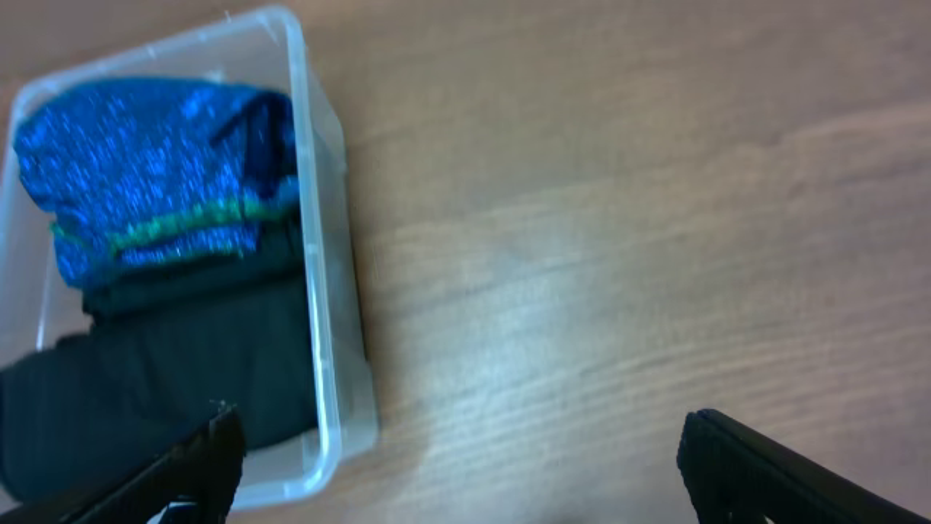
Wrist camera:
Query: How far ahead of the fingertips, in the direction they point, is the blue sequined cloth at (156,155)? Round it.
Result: 28 cm
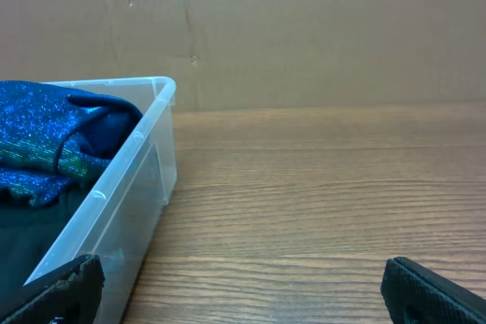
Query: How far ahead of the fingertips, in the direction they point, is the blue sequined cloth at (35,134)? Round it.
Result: 15 cm
